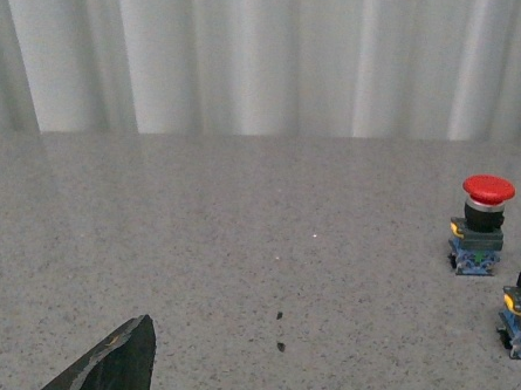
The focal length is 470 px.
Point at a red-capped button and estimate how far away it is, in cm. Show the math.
Location: (488, 189)
Edges: (464, 189), (514, 189)
Apparent size = 514 - 464 = 50 px
Physical size ≈ 3.6 cm
Distance = focal length × physical size / apparent size = 470 × 3.6 / 50 = 33.8 cm
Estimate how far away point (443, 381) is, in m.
0.284
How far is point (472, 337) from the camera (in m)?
0.318
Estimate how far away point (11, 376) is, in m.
0.285
